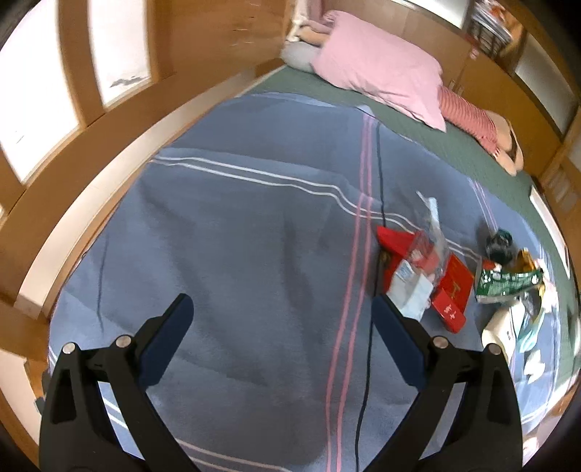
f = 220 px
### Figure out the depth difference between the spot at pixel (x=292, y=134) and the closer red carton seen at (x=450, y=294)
15 centimetres

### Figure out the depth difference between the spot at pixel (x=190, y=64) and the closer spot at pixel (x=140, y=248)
11 centimetres

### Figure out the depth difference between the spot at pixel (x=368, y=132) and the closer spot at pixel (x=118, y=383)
37 centimetres

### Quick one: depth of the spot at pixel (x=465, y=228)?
31 centimetres

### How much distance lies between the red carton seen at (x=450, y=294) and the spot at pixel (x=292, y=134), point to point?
34 centimetres

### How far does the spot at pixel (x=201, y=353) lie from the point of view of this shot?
16 centimetres

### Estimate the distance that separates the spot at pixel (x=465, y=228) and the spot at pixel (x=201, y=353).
45 centimetres

